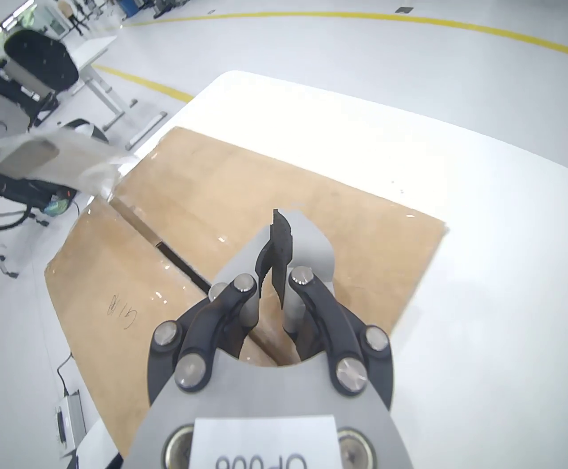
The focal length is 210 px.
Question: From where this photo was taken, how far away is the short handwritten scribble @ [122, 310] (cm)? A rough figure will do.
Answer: The short handwritten scribble @ [122, 310] sits about 17 centimetres away.

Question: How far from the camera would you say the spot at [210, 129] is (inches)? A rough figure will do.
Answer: It's roughly 21 inches from the lens.

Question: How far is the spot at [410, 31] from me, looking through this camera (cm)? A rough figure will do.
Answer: Maybe 139 centimetres.

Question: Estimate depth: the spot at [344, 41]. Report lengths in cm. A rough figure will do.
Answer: I'd estimate 156 centimetres.

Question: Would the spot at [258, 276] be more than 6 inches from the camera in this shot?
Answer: No

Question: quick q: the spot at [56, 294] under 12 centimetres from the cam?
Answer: No

